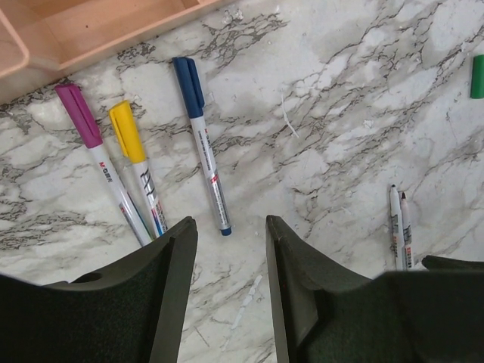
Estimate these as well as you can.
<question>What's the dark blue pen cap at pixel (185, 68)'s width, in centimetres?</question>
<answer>1.3</answer>
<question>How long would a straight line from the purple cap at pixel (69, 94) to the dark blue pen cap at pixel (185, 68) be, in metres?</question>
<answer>0.073</answer>
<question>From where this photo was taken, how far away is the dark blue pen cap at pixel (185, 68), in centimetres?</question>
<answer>19.7</answer>
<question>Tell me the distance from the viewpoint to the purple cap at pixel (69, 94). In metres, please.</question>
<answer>0.180</answer>
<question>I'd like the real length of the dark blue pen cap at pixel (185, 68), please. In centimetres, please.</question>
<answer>3.9</answer>
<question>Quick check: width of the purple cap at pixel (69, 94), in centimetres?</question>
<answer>1.3</answer>
